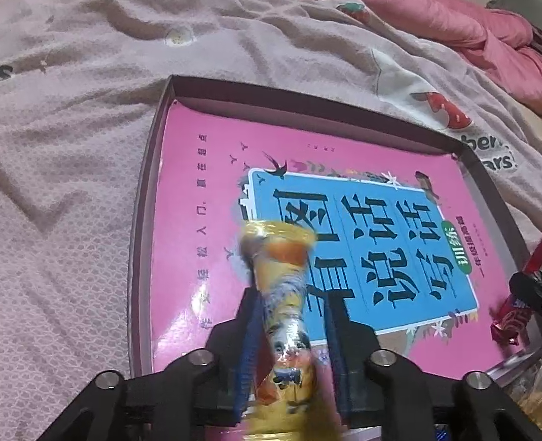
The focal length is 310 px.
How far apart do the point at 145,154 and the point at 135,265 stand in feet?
0.195

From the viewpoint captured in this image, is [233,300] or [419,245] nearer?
[233,300]

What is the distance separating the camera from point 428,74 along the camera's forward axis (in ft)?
1.287

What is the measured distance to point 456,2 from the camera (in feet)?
3.059

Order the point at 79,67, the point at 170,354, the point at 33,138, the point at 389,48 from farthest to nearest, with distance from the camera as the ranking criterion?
the point at 389,48 > the point at 79,67 > the point at 33,138 > the point at 170,354

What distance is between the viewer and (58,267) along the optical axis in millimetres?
130

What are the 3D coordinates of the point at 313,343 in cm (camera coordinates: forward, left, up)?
(14.5, -2.0, -6.0)

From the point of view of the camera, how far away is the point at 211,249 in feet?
0.530

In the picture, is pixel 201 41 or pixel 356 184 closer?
pixel 356 184

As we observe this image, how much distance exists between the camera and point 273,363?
4.22 inches

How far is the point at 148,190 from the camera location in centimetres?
15.1

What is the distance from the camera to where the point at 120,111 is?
0.190 meters

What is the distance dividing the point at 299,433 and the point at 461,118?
1.227 ft

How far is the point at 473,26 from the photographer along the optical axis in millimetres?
663

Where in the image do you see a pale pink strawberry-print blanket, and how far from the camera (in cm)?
[48, 173], 14.7 cm

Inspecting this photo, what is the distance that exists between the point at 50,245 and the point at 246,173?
0.418 ft

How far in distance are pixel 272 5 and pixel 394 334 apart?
1.396 feet

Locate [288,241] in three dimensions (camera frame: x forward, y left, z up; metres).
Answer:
(0.147, -0.008, -0.010)

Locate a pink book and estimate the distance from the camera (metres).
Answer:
[200,194], 0.178 metres

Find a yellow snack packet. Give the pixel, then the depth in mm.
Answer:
[281, 326], 116 mm
